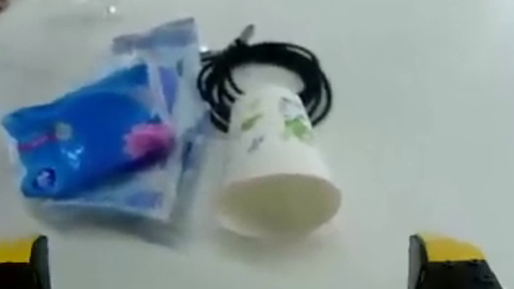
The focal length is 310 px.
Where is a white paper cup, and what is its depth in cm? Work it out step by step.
Position in the image: (280, 193)
Edge pixels: (223, 185), (315, 146)
Size in the image = sqrt((315 - 223)^2 + (185 - 146)^2) = 100 px
Physical size: about 5.2 cm
Distance from the camera = focal length * physical size / size in the image = 310 * 5.2 / 100 = 16.1 cm
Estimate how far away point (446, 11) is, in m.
0.325
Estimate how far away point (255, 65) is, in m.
0.296
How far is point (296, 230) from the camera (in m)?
0.176
